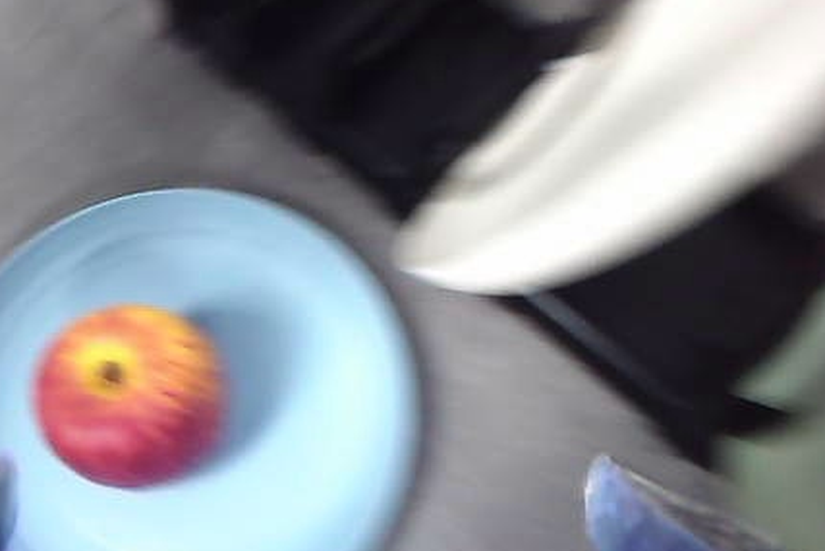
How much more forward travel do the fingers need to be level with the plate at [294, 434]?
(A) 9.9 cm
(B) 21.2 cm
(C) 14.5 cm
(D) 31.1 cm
B
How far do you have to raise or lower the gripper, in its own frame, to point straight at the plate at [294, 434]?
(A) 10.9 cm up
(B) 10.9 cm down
B
